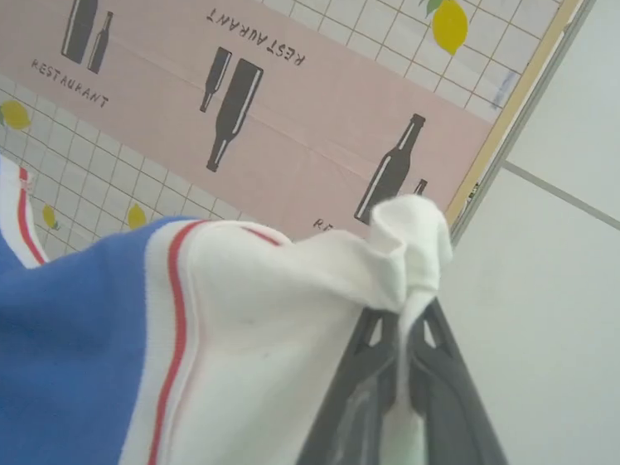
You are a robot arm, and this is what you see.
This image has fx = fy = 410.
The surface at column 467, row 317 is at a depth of 29.3 inches.
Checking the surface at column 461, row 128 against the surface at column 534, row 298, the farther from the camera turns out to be the surface at column 534, row 298.
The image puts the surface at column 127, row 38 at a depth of 28.4 inches.
